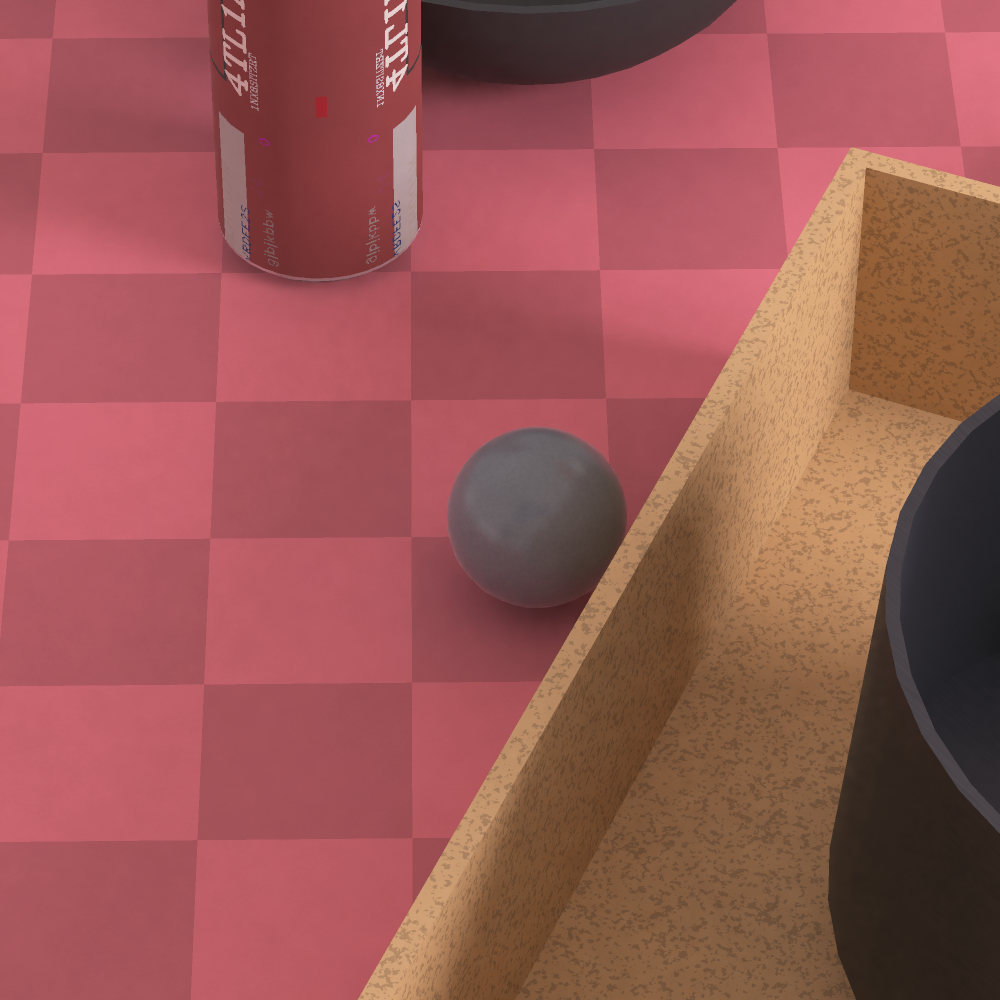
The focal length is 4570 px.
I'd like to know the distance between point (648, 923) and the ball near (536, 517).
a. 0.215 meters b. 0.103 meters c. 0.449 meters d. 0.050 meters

b

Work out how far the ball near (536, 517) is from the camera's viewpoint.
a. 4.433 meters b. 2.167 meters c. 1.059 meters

c

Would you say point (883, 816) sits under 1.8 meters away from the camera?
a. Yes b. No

a

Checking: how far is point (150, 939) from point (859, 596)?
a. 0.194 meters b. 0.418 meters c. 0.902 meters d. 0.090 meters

a

